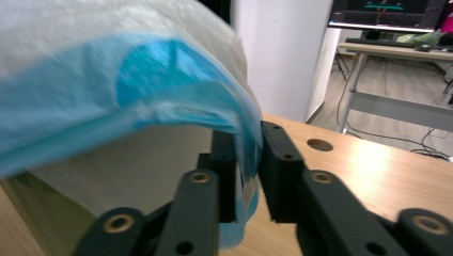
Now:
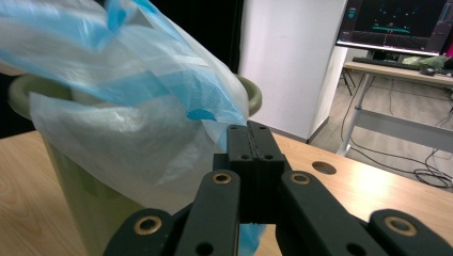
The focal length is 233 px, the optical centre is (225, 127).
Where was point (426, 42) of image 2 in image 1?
[420, 18]
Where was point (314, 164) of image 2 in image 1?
[309, 142]
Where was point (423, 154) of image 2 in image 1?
[419, 134]
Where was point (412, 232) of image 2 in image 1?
on the gripper
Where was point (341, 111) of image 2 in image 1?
[335, 96]
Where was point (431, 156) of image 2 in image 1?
[427, 135]
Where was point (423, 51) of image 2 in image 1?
[417, 28]
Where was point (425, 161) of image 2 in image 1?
[422, 141]
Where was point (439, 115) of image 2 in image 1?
[433, 96]
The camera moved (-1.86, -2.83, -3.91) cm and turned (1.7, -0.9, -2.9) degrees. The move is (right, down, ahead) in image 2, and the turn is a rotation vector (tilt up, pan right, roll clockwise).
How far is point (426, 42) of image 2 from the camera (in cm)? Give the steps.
Match in image 1: (420, 18)
Lens distortion: small
With the camera's turn undone = (420, 18) rotated by (-1.7, 0.9, 2.9) degrees = (429, 35)
Shift in y = 35 - 42 = -7 px, too small to triangulate
Depth ≈ 142.4 cm
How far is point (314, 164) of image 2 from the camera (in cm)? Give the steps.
Match in image 1: (309, 142)
Lens distortion: small
With the camera's turn undone = (309, 142) rotated by (-1.7, 0.9, 2.9) degrees = (312, 153)
Shift in y = 153 - 164 = -11 px
Pixels from centre = 153 - 127 = 26 px
Depth = (focal length * move down - pixels from centre * move ahead) / shift = (233 * (-2.83) - 26 * (-3.91)) / (-11) = (-659.39 - (-101.66)) / (-11) = -557.73 / (-11) = 50.7 cm
